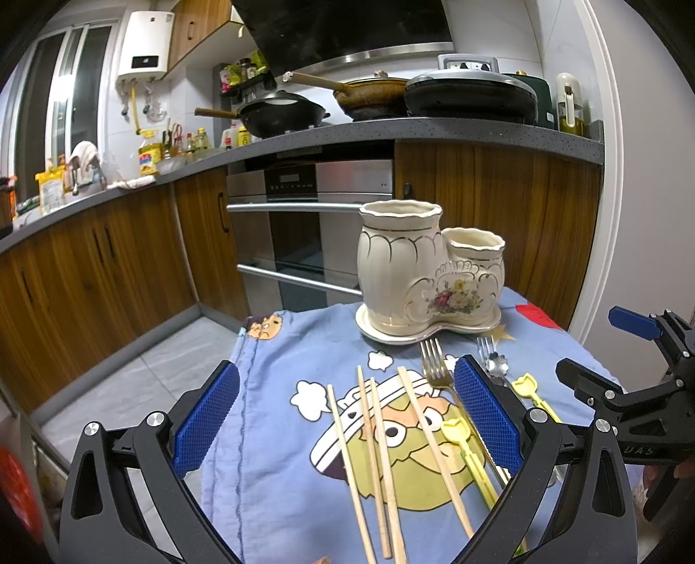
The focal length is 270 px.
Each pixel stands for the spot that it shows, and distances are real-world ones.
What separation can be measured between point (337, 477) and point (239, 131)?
1647mm

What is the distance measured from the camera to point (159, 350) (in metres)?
1.045

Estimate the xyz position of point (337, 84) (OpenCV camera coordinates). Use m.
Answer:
(-0.030, -0.568, 0.593)

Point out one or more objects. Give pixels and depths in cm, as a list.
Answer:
- oven [304,226]: 70.2 cm
- gold fork [437,365]: 26.1 cm
- cream ceramic double-cup utensil holder [419,269]: 24.2 cm

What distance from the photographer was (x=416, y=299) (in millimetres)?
255

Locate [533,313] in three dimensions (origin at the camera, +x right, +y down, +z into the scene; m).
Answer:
(0.277, 0.040, 0.329)

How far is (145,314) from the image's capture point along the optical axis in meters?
0.997

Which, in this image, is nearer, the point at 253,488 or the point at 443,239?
the point at 253,488

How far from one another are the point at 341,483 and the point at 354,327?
0.196 meters

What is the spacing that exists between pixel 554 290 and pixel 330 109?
115.3 cm

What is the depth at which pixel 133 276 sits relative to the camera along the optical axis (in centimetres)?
91.3

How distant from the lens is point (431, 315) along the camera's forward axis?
0.279 meters

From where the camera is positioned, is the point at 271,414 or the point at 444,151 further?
the point at 444,151

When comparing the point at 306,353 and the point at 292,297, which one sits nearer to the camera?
the point at 306,353

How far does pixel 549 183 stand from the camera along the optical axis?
365mm

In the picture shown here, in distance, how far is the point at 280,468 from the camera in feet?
0.541

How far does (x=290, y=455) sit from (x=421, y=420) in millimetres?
112

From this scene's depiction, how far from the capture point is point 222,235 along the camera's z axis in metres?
0.918
